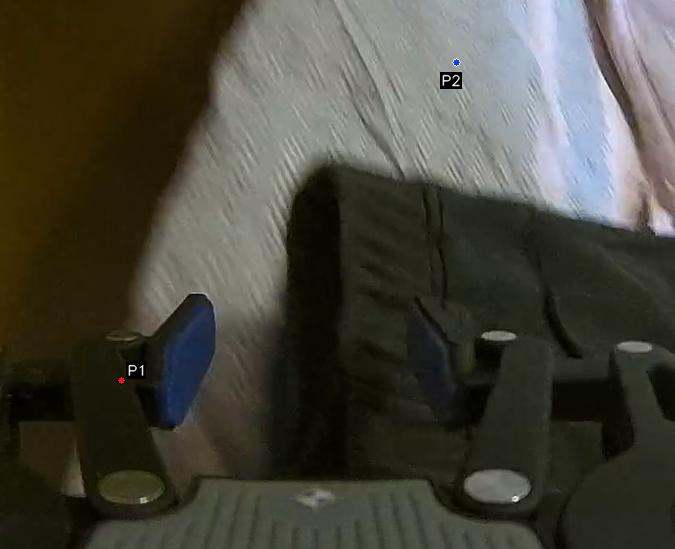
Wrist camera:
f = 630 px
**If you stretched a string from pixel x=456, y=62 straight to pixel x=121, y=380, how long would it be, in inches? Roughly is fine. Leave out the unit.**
19

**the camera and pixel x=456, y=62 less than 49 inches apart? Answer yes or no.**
Yes.

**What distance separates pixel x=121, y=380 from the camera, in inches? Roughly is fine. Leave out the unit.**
3

